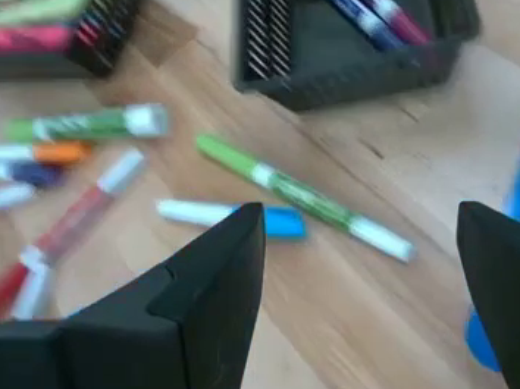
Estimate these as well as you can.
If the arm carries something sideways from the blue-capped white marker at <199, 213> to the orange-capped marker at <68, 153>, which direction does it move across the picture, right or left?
left

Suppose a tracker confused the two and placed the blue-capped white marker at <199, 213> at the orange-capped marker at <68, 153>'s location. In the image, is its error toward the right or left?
left

